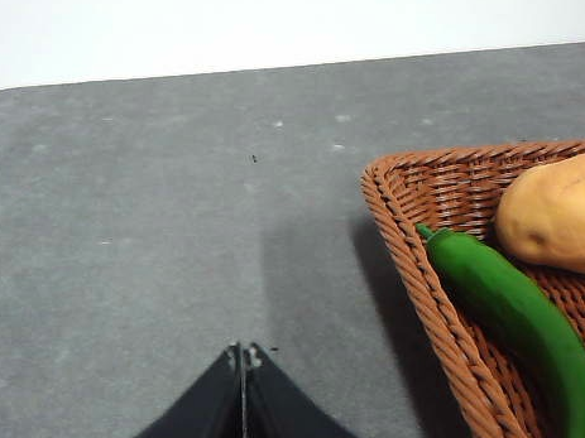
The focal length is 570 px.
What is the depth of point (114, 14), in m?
0.697
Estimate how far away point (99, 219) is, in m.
0.435
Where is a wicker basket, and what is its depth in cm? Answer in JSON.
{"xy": [442, 188], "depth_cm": 34.9}
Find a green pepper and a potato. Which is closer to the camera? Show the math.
Green pepper: at (499, 295), depth ≈ 25.8 cm
Potato: at (566, 215), depth ≈ 28.7 cm
Compare the depths: 25.8 < 28.7
Closer: green pepper
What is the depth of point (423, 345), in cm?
29.6
